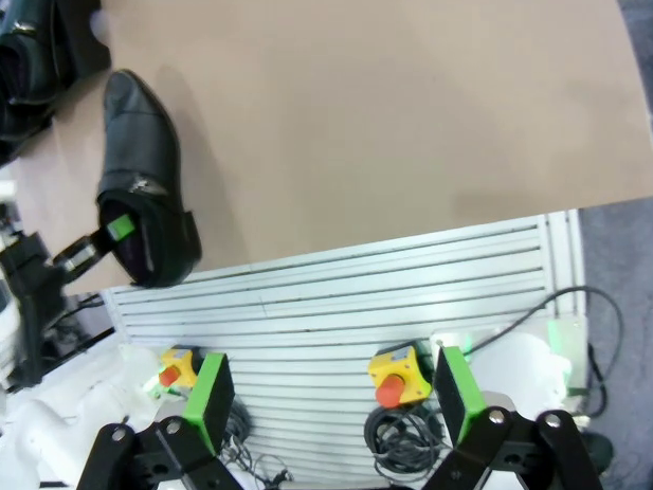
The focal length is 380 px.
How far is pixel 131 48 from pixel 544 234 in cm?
65.4

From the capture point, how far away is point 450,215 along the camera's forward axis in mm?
379

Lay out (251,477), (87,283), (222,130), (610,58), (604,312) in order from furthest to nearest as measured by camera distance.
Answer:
(604,312), (251,477), (87,283), (222,130), (610,58)

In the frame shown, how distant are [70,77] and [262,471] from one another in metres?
0.962

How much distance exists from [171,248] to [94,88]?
0.369 m

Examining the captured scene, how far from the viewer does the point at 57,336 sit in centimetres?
284.1

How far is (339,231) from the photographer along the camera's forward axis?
433 mm

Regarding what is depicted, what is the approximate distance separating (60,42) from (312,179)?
0.449 m

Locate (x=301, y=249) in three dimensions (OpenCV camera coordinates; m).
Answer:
(-0.031, 0.005, 0.460)

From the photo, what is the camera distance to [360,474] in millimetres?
734

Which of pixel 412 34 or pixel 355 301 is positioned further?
pixel 355 301

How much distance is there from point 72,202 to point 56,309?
42.8 centimetres

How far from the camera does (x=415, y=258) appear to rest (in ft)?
1.809

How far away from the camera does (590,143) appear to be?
0.986 ft

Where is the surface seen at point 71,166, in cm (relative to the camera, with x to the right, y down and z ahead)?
(-48.2, -14.9, 60.3)

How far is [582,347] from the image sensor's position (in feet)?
1.520

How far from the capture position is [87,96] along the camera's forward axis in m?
0.537

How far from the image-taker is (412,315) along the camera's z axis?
578mm

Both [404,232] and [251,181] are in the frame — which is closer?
[404,232]

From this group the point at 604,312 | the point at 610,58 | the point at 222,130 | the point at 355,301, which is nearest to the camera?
the point at 610,58

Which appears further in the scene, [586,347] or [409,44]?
[586,347]

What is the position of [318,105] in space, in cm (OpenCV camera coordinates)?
(-0.9, -15.2, 39.8)

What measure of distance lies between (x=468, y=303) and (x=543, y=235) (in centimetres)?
14.9
